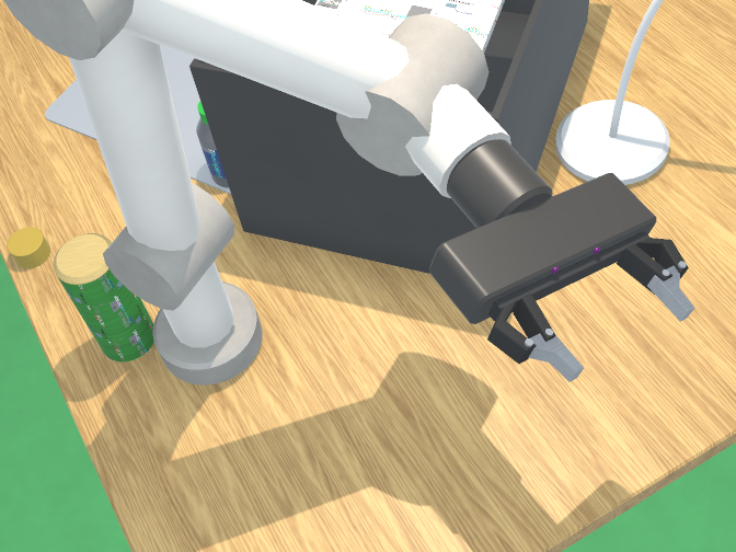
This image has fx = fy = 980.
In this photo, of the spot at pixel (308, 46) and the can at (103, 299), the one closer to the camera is the spot at pixel (308, 46).
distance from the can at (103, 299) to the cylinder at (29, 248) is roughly 194 mm
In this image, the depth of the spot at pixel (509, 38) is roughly 1100 mm.
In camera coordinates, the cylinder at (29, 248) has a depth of 970 mm.
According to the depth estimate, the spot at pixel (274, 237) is 968 mm from the camera.
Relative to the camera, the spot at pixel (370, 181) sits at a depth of 843 mm.
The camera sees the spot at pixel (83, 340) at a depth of 925 mm.
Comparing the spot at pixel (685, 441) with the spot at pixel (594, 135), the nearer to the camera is the spot at pixel (685, 441).
